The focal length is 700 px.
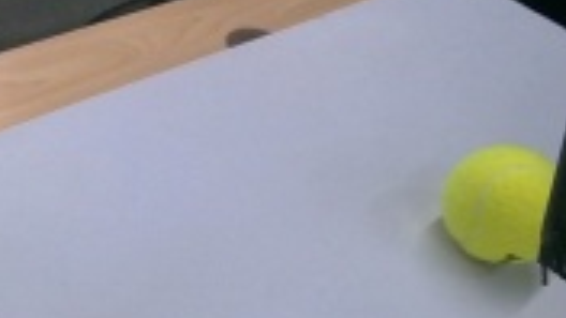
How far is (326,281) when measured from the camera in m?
0.382

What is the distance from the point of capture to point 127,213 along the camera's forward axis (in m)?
0.383

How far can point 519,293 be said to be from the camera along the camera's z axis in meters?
0.408

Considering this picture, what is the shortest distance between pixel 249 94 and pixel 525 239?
206 mm

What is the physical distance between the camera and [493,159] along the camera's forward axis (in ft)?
1.292

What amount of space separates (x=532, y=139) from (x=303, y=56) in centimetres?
17.6

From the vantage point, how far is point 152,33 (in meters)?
0.565

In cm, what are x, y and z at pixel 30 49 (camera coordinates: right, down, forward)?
(-19.1, -8.3, 51.3)

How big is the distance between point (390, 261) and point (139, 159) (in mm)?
159

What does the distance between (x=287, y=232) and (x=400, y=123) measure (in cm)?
14.7

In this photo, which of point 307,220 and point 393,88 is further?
point 393,88

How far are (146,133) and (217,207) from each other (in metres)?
0.074

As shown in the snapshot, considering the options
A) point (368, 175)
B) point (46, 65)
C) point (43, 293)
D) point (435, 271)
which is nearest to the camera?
point (43, 293)

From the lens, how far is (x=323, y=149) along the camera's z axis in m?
0.464

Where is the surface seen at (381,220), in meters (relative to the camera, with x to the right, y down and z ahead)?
(0.057, 0.037, 0.428)

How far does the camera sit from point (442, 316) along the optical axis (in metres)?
0.382

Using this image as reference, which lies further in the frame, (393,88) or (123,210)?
(393,88)

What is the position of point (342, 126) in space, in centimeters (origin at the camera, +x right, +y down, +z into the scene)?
(3.9, -2.2, 48.8)

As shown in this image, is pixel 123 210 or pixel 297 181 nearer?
pixel 123 210

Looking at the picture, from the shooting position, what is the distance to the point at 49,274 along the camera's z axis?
0.340 metres

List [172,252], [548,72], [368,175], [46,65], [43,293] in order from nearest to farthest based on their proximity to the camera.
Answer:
[43,293]
[172,252]
[368,175]
[46,65]
[548,72]

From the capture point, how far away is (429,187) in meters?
0.460

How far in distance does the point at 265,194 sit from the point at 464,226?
0.113 m
